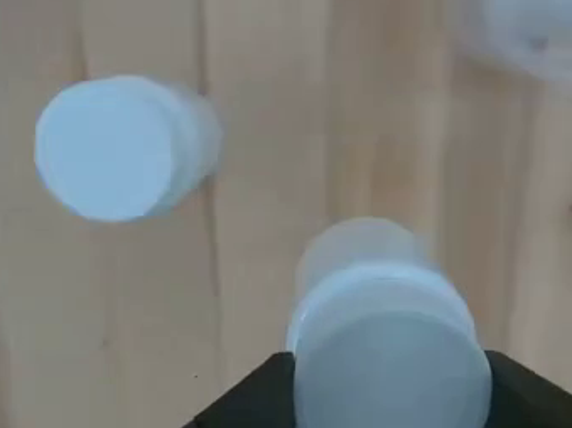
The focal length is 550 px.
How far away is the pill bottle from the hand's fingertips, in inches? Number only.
0.6

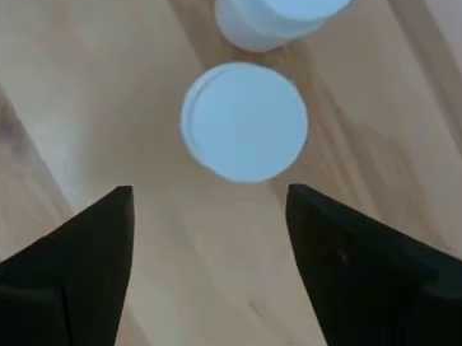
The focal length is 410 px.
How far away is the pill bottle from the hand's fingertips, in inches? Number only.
1.1

